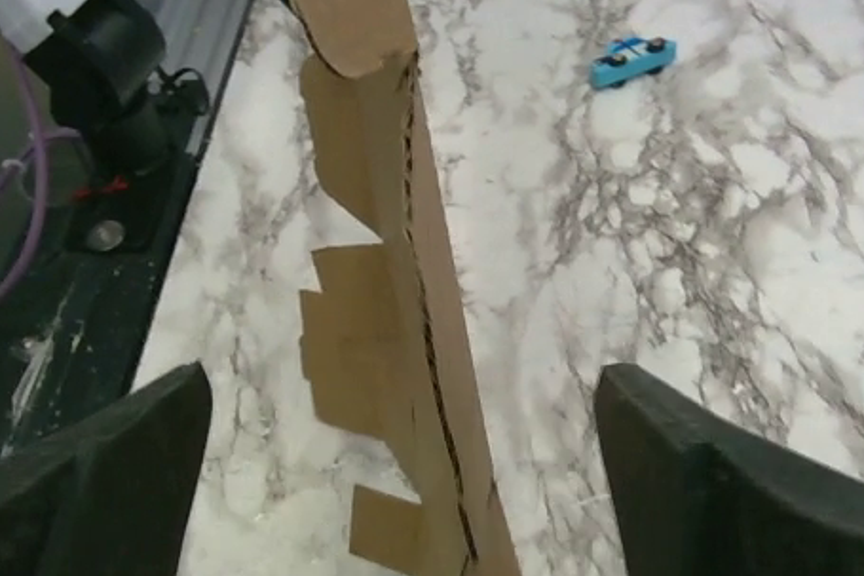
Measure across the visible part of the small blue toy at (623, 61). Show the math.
Real size ≈ 7.8 cm
Endpoints: (591, 69), (675, 50)
Size in pixels = √((675 - 591)² + (69 - 50)²) = 86 px
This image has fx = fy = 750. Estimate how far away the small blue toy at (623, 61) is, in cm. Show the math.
Distance from the camera = focal length × real size / size in pixels = 750 × 7.8 / 86 = 68.0 cm
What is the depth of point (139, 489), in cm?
11.2
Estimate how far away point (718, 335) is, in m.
0.49
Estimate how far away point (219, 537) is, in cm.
43.8
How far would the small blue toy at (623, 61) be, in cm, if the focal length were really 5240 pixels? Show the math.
Distance from the camera = focal length × real size / size in pixels = 5240 × 7.8 / 86 = 475.3 cm
